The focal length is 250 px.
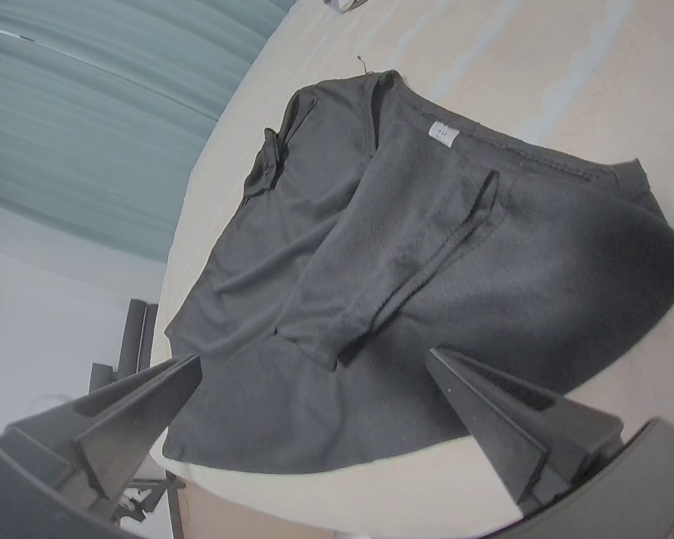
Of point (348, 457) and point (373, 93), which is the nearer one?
point (348, 457)

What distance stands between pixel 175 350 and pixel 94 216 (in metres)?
2.101

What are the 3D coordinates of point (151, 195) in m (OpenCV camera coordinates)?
(-1.486, -0.557, 1.582)

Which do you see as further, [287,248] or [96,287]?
[96,287]

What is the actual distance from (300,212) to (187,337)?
350 millimetres

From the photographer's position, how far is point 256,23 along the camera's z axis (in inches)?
35.53

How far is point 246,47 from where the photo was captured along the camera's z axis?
99.2cm

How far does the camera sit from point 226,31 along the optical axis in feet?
2.901

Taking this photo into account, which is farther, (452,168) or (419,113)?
(419,113)

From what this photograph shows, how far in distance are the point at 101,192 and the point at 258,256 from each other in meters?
2.156

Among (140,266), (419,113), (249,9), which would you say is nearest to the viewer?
(419,113)

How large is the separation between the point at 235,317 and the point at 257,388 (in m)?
0.099

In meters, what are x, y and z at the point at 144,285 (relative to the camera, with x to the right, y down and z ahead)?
(-1.838, 0.209, 1.976)

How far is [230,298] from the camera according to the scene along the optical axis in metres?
0.290

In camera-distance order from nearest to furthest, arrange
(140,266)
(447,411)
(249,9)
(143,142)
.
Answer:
(447,411), (249,9), (143,142), (140,266)

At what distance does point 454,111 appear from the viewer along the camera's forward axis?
0.130 m

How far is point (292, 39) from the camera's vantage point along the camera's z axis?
1.513 feet

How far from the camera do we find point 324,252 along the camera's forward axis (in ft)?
0.525

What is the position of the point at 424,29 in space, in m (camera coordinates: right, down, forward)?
(0.086, -0.206, 0.153)

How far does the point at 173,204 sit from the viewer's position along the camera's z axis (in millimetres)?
1720

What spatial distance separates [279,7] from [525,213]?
1.636m

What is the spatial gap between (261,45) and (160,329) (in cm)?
152.6

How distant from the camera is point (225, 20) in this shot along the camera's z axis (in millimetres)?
836
